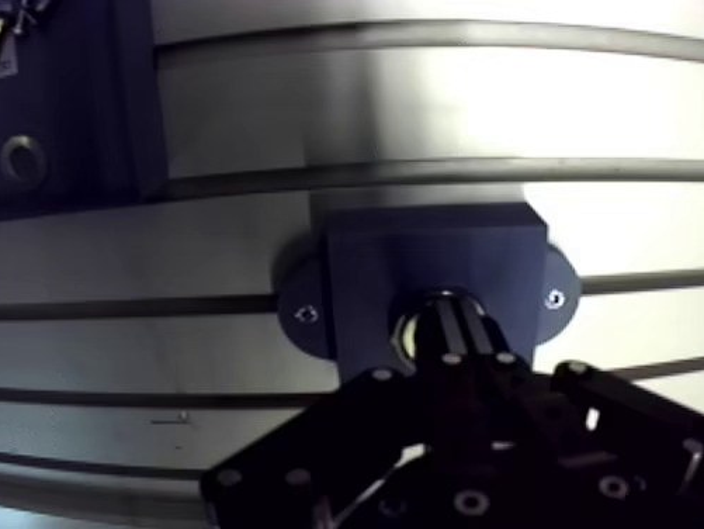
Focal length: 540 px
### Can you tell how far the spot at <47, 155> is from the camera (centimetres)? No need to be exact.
It's about 18 cm away.

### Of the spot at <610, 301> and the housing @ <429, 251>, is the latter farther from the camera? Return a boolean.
False

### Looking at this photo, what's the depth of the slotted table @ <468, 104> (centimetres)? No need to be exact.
Maybe 18 cm.

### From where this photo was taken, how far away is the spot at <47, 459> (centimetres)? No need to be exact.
Estimated at 26 cm.

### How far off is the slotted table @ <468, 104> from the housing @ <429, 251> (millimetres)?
54 mm or so.

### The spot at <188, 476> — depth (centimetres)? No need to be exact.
It's about 26 cm away.

